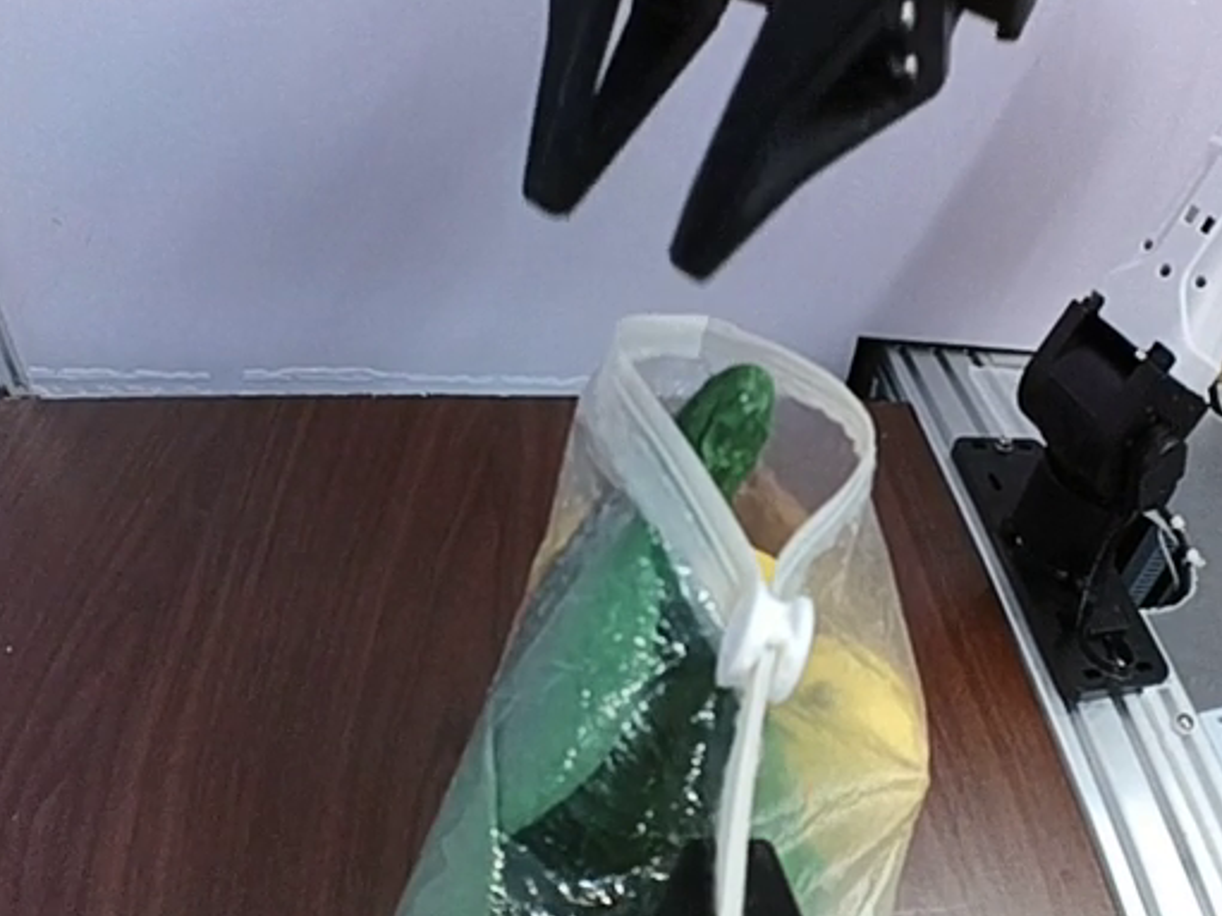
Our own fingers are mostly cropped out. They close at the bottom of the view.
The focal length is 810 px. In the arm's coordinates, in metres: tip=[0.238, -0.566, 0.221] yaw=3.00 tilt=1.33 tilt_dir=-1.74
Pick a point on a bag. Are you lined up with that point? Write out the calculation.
Bag: at (711, 553)
Spot straight below the gripper: (727, 874)
Offset right in the picture: about -0.003 m
Offset up in the picture: about 0.049 m
Picture right, in the arm's axes = (cos(yaw), sin(yaw)) = (cos(3.00), sin(3.00)) = (-0.990, 0.141)
Picture up, in the arm's axes = (-sin(yaw), cos(yaw)) = (-0.141, -0.990)
Move = offset right * picture right + offset up * picture up = -0.003 * (-0.990, 0.141) + 0.049 * (-0.141, -0.990) = (-0.004, -0.049) m
Goal = tip + move = (0.238, -0.566) + (-0.004, -0.049) = (0.234, -0.615) m
Distance to move = sqrt((-0.004)^2 + (-0.049)^2) = 0.049 m
Lined up (within 0.02 m)? 0.049 >= 0.02, so no
